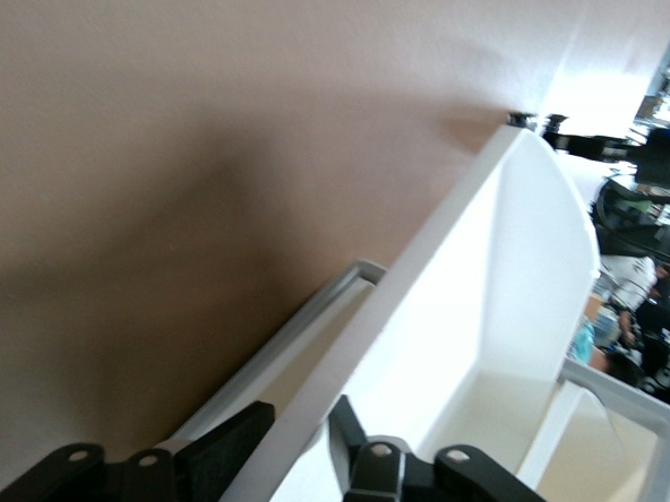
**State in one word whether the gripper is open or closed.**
Open

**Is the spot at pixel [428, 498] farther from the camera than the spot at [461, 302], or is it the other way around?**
The spot at [461, 302].

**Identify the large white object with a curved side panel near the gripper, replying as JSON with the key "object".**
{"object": "white bin-like container"}

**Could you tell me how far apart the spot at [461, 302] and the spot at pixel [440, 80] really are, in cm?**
24.4 centimetres.

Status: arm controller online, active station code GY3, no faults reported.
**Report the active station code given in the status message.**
Station code GY3

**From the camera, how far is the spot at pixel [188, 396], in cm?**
34.4 centimetres.

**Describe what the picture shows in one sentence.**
A tilted wrist-camera view shows black gripper fingers around the edge of a white bin-like container next to a plain brownish surface, with a cluttered room and people in the background at right.

